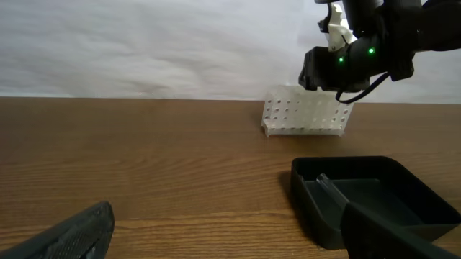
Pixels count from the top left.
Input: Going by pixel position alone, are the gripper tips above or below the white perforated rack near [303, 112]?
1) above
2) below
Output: 2
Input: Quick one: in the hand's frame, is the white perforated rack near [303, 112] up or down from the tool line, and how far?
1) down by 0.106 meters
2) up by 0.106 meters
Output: 1
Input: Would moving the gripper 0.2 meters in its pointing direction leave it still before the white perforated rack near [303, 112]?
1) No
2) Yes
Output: 2
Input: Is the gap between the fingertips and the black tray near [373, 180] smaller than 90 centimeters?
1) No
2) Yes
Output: 2
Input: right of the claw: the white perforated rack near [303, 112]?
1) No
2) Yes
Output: 2
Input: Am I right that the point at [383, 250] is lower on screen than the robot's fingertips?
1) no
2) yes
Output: 2
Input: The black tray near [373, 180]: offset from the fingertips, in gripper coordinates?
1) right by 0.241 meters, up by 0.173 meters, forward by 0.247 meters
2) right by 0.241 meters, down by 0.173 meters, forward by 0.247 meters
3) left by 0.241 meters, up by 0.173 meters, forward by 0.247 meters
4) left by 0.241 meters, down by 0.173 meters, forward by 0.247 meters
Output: 2
